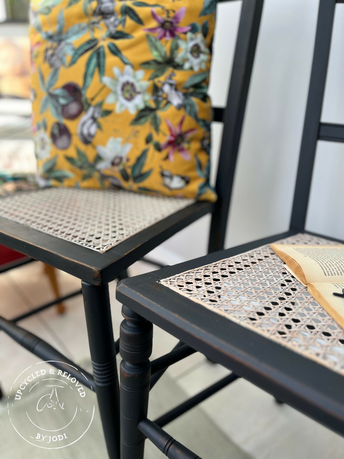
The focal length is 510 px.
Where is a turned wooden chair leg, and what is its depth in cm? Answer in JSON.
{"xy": [54, 285], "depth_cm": 173.4}
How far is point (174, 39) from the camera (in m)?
1.16
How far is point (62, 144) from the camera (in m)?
1.30
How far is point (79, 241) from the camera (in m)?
1.01
